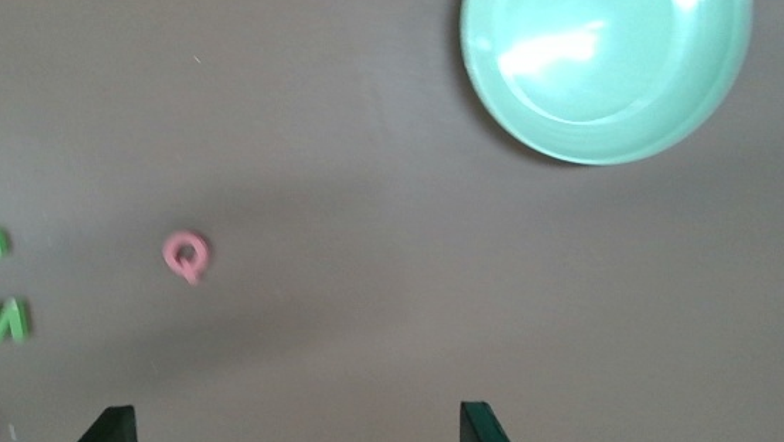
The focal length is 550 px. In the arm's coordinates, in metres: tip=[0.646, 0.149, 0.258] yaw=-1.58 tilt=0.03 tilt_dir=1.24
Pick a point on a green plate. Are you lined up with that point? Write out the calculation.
Green plate: pixel (606, 19)
Spot straight below the gripper: (328, 254)
Offset right in the image ≈ 0.205 m
Offset up in the image ≈ 0.174 m
Image right, in the arm's axes = (cos(yaw), sin(yaw)) = (cos(-1.58), sin(-1.58)) = (-0.009, -1.000)
Image up, in the arm's axes = (-sin(yaw), cos(yaw)) = (1.000, -0.009)
Move = offset right · image right + offset up · image up = 0.205 · (-0.009, -1.000) + 0.174 · (1.000, -0.009) = (0.172, -0.207) m
Goal = tip + move = (0.646, 0.149) + (0.172, -0.207) = (0.818, -0.058) m
Length of the move = √(0.172² + (-0.207)²) = 0.269 m
Lined up (within 0.02 m)? 0.269 ≥ 0.02, so no
